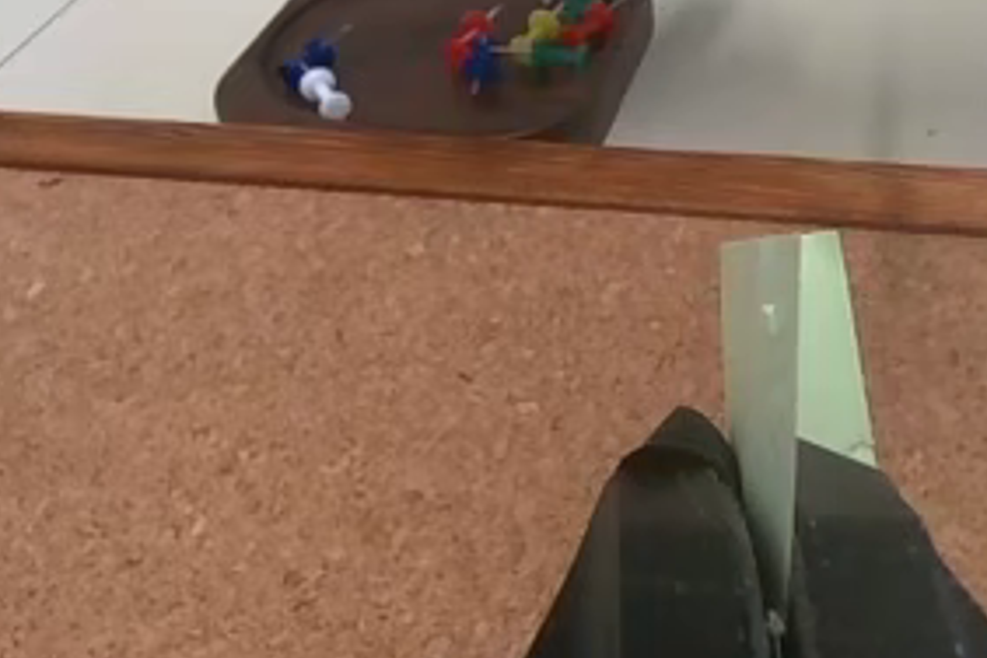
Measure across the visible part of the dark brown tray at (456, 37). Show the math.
Real span ≈ 9.0 cm
Edges: (267, 27), (645, 48)
Span in the image = √((645 − 267)² + (48 − 27)²) = 379 px
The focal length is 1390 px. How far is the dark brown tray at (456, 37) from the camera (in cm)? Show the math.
Distance from the camera = focal length × real span ÷ span in the image = 1390 × 9.0 ÷ 379 = 33.0 cm
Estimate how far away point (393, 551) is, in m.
0.19
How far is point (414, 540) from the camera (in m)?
0.20
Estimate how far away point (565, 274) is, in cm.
24.0
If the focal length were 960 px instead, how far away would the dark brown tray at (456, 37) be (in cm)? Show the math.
Distance from the camera = focal length × real span ÷ span in the image = 960 × 9.0 ÷ 379 = 22.8 cm
